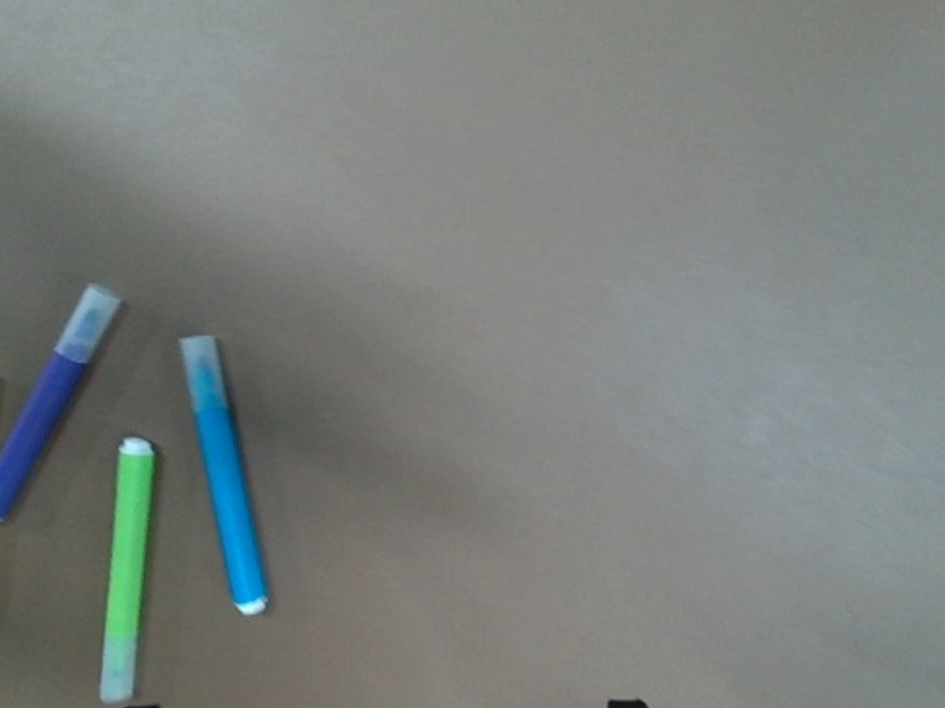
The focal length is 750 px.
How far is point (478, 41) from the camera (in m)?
0.319
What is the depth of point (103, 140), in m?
0.342
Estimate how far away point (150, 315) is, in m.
0.351
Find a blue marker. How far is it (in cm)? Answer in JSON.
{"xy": [218, 435], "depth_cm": 34.5}
